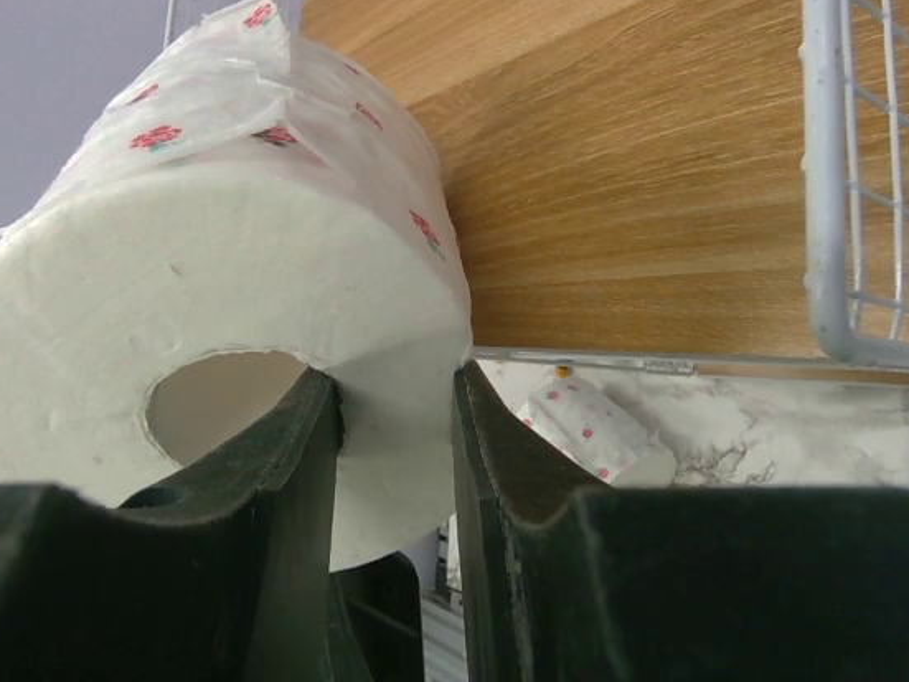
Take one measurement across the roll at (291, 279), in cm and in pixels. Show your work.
True size ≈ 7.8 cm
Edges: (31, 211), (469, 326)
Apparent size = √((469 - 31)² + (326 - 211)²) = 453 px
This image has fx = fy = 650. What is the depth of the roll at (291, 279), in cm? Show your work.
Depth = focal length × true size / apparent size = 650 × 7.8 / 453 = 11.2 cm
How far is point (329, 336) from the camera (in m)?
0.122
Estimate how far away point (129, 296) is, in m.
0.111
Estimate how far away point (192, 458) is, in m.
0.140
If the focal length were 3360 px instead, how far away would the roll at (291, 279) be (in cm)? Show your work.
Depth = focal length × true size / apparent size = 3360 × 7.8 / 453 = 57.9 cm
